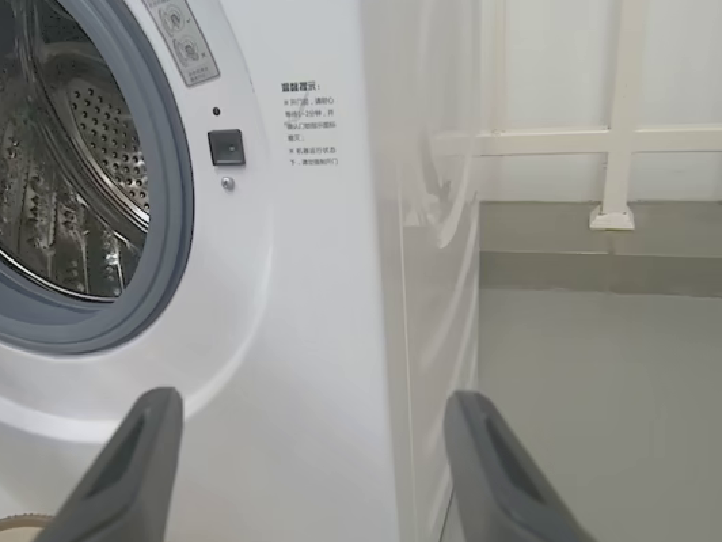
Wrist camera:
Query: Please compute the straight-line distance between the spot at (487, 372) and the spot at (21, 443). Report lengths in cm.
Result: 66.6 cm
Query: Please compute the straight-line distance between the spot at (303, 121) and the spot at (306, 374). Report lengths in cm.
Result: 17.1 cm
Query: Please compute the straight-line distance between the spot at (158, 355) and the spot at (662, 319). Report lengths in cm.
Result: 88.1 cm
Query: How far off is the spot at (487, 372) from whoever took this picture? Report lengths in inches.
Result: 40.0 in
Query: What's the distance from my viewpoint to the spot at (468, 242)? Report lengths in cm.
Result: 77.9 cm
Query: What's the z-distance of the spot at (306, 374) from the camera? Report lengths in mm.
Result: 460 mm
